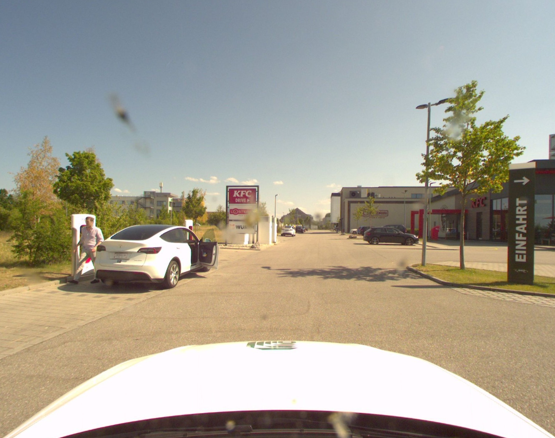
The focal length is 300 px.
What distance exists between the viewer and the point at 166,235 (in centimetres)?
786

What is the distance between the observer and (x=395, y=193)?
6283cm

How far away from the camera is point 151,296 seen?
6.67 meters

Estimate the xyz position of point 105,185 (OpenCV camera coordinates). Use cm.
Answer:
(-953, -182, 1650)

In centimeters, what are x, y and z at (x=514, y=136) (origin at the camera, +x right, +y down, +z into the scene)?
(696, -239, 923)

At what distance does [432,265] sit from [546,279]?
3.35 metres

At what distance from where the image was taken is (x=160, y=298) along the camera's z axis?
6543mm

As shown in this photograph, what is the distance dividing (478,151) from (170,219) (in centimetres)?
7259

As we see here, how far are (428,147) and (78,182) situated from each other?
16.4m

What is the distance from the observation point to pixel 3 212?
98.3 ft

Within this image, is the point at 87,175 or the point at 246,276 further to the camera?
the point at 87,175

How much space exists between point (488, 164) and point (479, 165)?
98cm

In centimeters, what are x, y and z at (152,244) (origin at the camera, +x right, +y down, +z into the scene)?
(-301, 62, 720)

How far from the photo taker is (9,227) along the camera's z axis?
8.99 m

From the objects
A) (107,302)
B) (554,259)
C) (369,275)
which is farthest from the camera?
(554,259)

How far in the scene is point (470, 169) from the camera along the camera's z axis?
10383 mm

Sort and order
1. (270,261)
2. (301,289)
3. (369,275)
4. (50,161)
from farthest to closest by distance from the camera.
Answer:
(50,161) > (270,261) > (369,275) > (301,289)

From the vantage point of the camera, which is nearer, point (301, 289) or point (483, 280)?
point (301, 289)

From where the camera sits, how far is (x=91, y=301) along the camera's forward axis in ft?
20.4

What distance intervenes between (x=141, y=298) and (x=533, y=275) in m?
11.0

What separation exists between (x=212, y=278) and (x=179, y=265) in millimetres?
1282

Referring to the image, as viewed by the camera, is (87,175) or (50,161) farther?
(50,161)

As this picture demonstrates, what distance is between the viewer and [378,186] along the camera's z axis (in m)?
63.2
